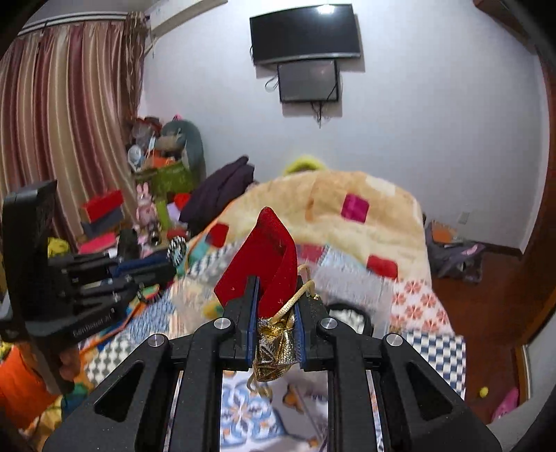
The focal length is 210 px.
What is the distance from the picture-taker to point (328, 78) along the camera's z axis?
3.470 ft

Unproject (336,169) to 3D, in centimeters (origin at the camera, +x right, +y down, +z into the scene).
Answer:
(46.0, -43.1, 142.5)

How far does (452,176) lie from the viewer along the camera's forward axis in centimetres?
106.7

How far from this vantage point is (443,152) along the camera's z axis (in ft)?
3.357

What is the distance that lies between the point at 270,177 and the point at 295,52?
97.6 cm

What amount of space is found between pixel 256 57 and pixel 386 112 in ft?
3.108

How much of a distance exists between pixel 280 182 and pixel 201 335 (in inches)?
30.31

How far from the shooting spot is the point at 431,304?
0.347 m

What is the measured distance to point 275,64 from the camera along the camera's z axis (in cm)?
117.9

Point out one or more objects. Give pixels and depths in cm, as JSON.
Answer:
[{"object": "red pouch", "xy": [260, 257], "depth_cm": 12.7}]

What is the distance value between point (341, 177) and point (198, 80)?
1.566m

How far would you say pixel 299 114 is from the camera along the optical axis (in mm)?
1323

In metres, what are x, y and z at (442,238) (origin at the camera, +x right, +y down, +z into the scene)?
(1.058, 0.047, 1.020)

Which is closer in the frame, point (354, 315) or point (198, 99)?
point (354, 315)

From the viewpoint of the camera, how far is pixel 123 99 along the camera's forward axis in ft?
4.699

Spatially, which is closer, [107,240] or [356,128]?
[107,240]

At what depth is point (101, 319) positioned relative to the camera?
95 millimetres

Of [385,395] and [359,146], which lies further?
[359,146]
